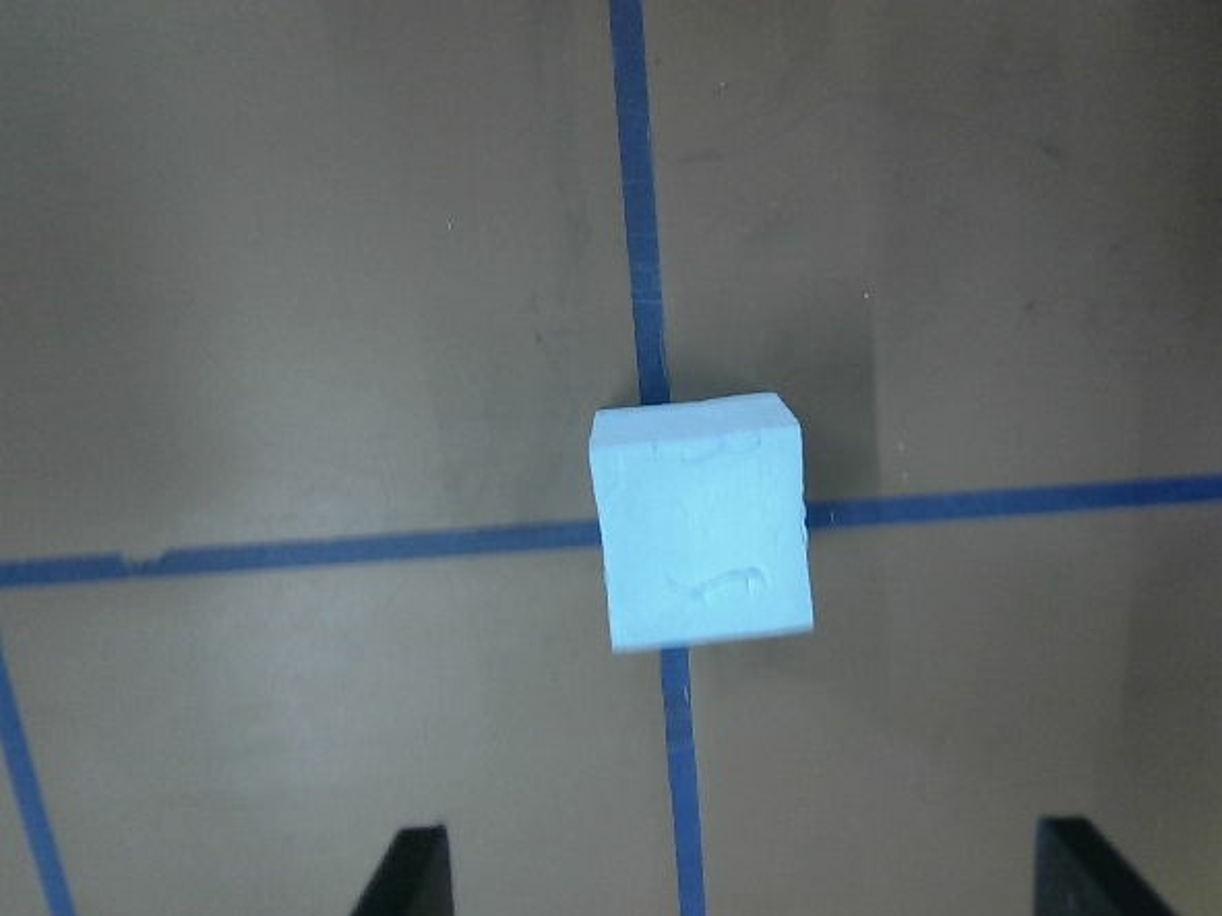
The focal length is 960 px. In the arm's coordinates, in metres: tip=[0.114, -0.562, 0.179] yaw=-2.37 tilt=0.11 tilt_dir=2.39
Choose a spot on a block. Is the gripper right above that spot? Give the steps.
Block: at (695, 480)
Spot straight below the gripper: (705, 604)
Error right in the image ≈ -0.002 m
Error up in the image ≈ 0.037 m
Image right, in the arm's axes = (cos(yaw), sin(yaw)) = (cos(-2.37), sin(-2.37)) = (-0.717, -0.697)
Image up, in the arm's axes = (-sin(yaw), cos(yaw)) = (0.697, -0.717)
Move = error right · image right + error up · image up = -0.002 · (-0.717, -0.697) + 0.037 · (0.697, -0.717) = (0.027, -0.025) m
New position = tip + move = (0.114, -0.562) + (0.027, -0.025) = (0.141, -0.587) m
Distance to move = √(0.027² + (-0.025)²) = 0.037 m
Lined up (within 0.02 m)? 0.037 ≥ 0.02, so no
